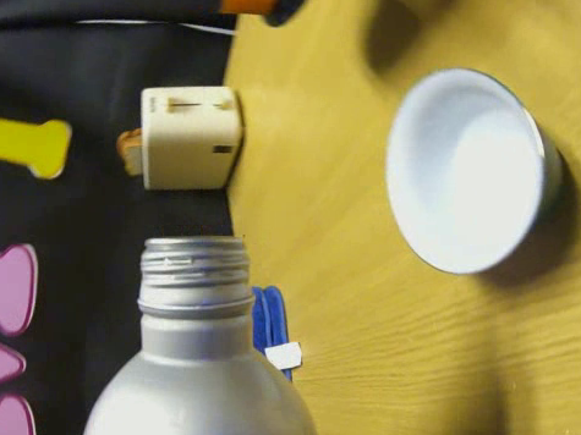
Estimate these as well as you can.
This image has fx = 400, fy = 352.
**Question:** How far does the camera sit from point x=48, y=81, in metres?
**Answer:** Approximately 0.611 m.

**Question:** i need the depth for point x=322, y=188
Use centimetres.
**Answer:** About 37.1 cm.

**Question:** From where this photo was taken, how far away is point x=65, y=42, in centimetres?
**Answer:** About 63.0 cm from the camera.

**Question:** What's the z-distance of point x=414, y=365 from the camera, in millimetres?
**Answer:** It's about 236 mm away.

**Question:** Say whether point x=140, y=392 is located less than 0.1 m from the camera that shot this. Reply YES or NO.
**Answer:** YES.

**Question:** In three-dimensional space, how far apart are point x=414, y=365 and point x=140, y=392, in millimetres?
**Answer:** They're about 212 mm apart.

